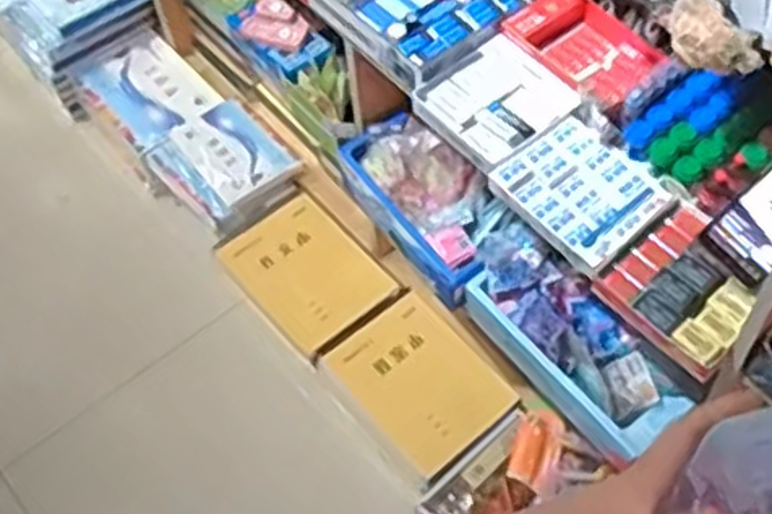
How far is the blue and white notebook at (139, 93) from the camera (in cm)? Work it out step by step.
Edge pixels: (101, 121), (187, 62)
Actual size ≈ 19.1 cm
Size in the image = √((187 − 101)² + (121 − 62)²) = 104 px
Focal length ≈ 970 px
Depth = focal length × actual size / size in the image = 970 × 19.1 / 104 = 178.1 cm
